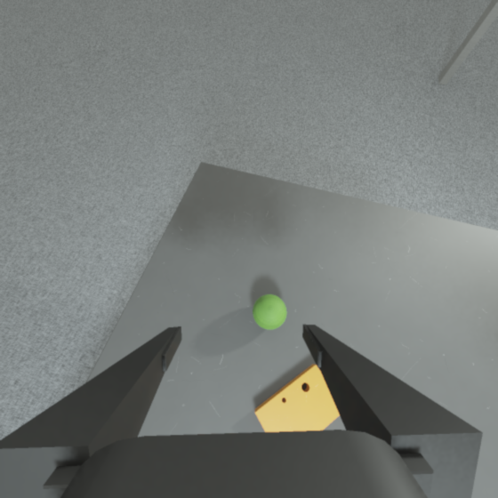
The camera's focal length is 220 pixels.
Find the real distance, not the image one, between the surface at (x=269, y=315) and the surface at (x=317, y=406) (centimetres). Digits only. 11.1
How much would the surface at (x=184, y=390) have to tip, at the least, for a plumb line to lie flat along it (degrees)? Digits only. 90
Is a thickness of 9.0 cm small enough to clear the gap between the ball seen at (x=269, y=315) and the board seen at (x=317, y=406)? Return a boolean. False
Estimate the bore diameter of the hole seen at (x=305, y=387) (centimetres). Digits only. 1.0
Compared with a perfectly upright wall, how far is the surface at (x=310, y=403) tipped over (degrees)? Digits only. 90
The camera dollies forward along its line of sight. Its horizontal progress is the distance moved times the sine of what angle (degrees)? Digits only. 25
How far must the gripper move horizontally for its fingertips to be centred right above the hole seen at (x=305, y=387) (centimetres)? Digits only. 8.7
